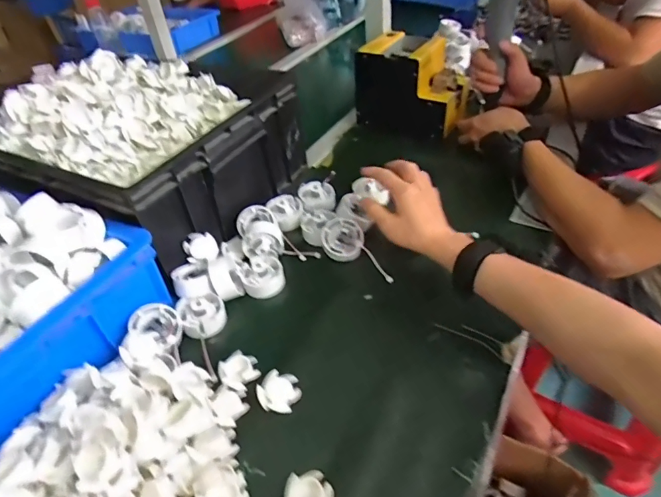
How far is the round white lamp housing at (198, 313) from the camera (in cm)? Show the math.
Endpoints: (175, 309), (225, 309)
Physical size: about 6.1 cm
Size in pixels = 225 - 175 = 50 px
Focal length: about 430 px
Distance = focal length * physical size / size in pixels = 430 * 6.1 / 50 = 52.5 cm
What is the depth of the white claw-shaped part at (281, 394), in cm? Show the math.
Endpoints: (255, 391), (301, 392)
Physical size: about 4.8 cm
Size in pixels = sqrt((301 - 255)^2 + (392 - 391)^2) = 46 px
Distance = focal length * physical size / size in pixels = 430 * 4.8 / 46 = 44.9 cm
